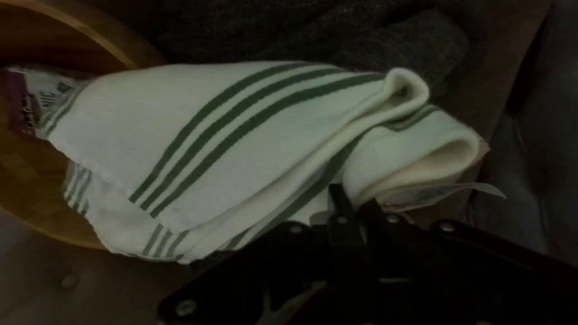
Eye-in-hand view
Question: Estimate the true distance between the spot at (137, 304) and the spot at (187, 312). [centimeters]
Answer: 42.4 cm.

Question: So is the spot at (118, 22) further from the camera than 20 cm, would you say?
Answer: Yes.

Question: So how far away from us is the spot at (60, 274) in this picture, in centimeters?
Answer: 44.8 cm.

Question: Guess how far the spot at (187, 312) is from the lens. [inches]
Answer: 3.2 in.

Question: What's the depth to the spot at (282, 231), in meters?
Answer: 0.119 m.

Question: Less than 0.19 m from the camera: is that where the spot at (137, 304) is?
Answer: No.

